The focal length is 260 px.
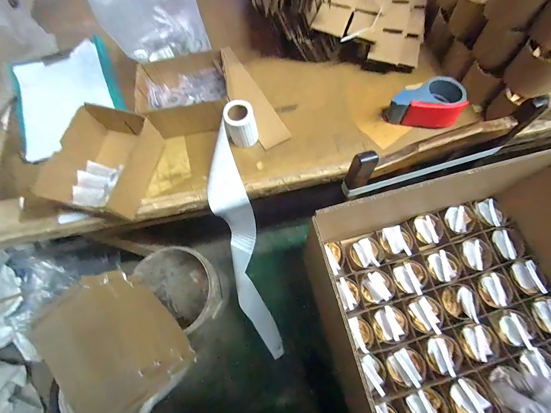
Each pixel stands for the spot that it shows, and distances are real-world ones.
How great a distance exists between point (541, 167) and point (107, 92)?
1.093 m

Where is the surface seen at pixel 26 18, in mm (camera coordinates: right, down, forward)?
(-657, -497, 680)

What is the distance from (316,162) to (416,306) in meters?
0.459

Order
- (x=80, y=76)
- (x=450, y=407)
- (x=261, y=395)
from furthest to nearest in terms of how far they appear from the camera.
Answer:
1. (x=261, y=395)
2. (x=80, y=76)
3. (x=450, y=407)

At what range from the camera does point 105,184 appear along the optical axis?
0.553 m

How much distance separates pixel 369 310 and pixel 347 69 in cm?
61.8

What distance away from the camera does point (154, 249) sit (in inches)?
40.38

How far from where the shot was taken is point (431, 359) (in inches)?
24.71

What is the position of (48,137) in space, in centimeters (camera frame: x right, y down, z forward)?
(-53.9, -16.3, 61.0)

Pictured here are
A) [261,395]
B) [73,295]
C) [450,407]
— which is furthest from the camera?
[261,395]

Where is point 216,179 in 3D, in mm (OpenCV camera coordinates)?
(-125, -56, 544)

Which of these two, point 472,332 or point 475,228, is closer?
point 472,332

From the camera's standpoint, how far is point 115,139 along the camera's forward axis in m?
0.619

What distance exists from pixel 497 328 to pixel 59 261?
1363mm

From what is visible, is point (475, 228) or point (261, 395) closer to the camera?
point (475, 228)

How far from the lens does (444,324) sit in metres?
0.648

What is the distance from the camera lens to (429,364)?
24.63 inches

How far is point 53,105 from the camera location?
25.09 inches

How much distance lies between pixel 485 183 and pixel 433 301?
1.264ft

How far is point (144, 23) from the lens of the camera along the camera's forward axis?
1.806ft

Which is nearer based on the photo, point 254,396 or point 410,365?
point 410,365

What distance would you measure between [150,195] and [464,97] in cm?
72.4

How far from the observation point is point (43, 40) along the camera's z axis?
695mm
